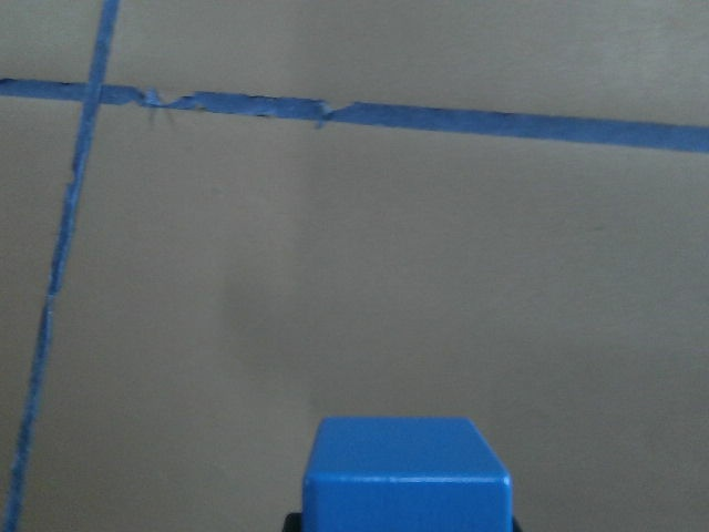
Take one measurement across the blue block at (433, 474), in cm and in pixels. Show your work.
Physical size ≈ 4.7 cm
Endpoints: (305, 474), (509, 474)
Size in the image = 509 - 305 = 204 px
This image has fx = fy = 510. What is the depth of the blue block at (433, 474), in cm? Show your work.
Distance from the camera = focal length · physical size / size in the image = 510 · 4.7 / 204 = 11.8 cm
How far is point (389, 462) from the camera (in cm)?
12.5
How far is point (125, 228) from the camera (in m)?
0.251
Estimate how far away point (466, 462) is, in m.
0.126
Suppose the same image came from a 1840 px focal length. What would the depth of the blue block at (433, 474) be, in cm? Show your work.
Distance from the camera = focal length · physical size / size in the image = 1840 · 4.7 / 204 = 42.4 cm
